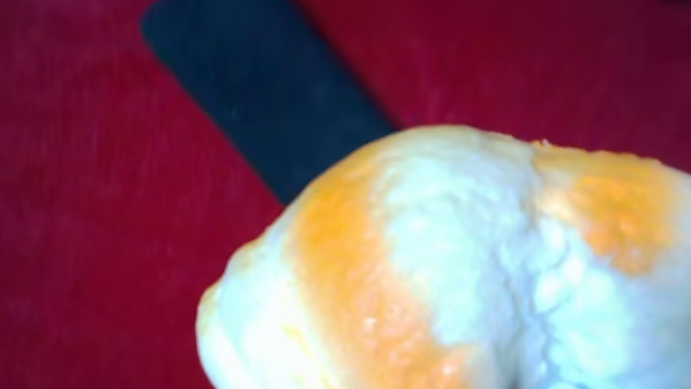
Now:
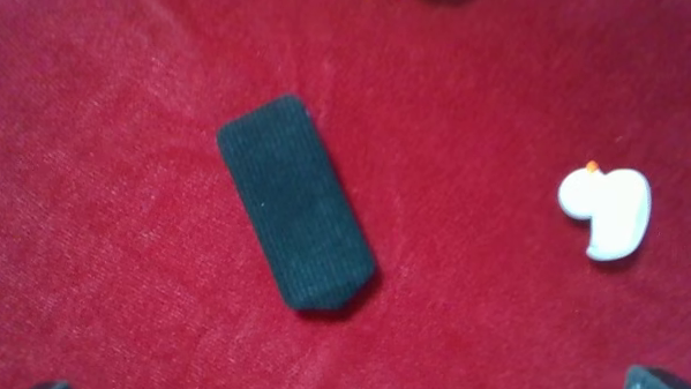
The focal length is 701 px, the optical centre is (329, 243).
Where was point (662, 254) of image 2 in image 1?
out of view
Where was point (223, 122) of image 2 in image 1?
[145, 6]
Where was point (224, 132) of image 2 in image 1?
[147, 23]
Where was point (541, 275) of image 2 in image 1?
[640, 85]
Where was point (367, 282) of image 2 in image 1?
hidden
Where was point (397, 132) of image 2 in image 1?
out of view
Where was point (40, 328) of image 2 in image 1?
[24, 337]
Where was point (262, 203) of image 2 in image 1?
[233, 110]
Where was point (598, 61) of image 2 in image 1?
out of view
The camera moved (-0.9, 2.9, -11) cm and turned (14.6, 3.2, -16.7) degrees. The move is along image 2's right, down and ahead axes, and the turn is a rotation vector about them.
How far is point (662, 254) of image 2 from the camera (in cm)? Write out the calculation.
Match in image 1: out of view, so can't triangulate
Depth ≈ 41.2 cm
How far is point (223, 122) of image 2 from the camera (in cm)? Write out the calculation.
Match in image 1: (145, 6)
Lens distortion: small
Without the rotation = (145, 6) rotated by (-14.6, -3.2, 16.7) degrees = (163, 143)
Disparity in x = 163 - 223 = -60 px
Pixels from centre = 163 - 329 = -166 px
Depth = (focal length * move right - pixels from centre * move ahead) / disparity = (701 * (-0.9) - (-166) * (-11)) / (-60) = (-630.9 - 1826) / (-60) = -2456.9 / (-60) = 40.9 cm
